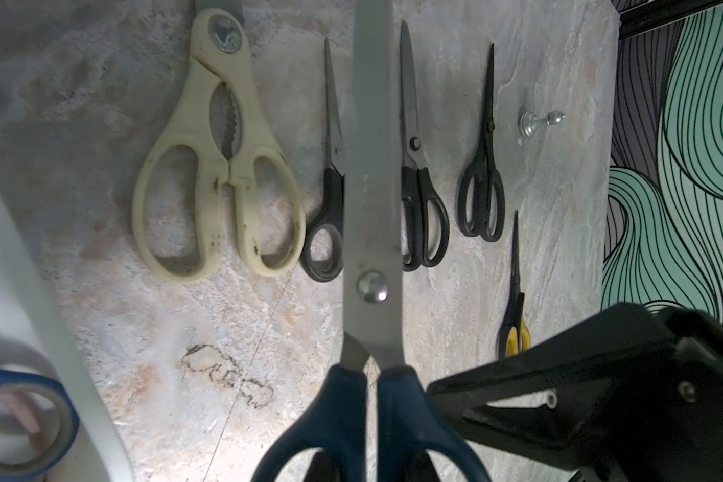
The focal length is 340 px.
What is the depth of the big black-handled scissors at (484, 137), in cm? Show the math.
True size ~ 17.3 cm
Opposite edges: (479, 236), (489, 49)
Size in the image = sqrt((489 - 479)**2 + (236 - 49)**2) = 187 px
Depth = focal length * true size / size in the image = 340 * 17.3 / 187 = 31.5 cm
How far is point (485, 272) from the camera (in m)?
0.35
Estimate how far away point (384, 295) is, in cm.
10.8
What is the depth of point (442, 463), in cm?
31.5
